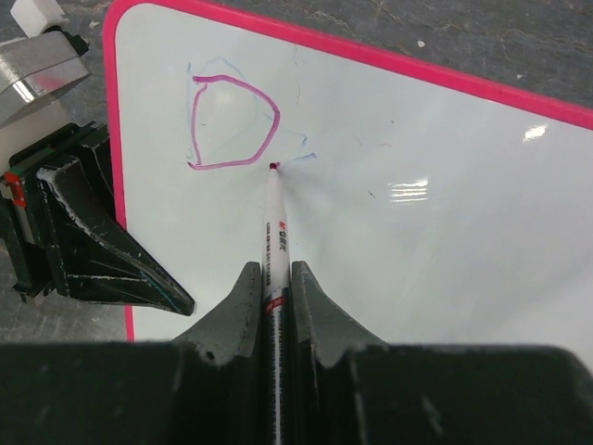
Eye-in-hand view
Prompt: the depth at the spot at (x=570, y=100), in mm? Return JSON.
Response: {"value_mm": 386}

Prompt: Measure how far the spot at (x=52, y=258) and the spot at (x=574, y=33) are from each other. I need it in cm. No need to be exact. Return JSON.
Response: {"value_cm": 49}

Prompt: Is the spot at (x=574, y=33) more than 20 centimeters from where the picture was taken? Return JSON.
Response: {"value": true}

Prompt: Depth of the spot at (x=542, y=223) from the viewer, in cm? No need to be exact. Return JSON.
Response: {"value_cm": 17}

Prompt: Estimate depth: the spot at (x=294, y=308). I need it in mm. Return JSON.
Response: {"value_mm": 105}

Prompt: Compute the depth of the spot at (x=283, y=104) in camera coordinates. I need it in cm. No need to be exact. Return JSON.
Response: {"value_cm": 17}

